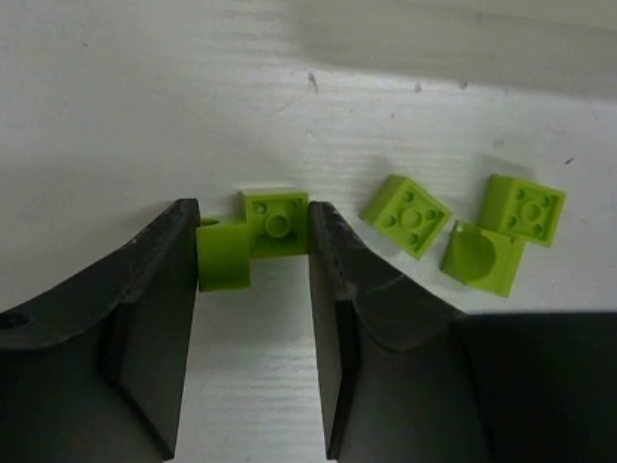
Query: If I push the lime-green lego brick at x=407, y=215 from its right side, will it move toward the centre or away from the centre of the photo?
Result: toward the centre
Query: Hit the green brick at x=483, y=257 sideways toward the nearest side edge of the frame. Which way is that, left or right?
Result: right
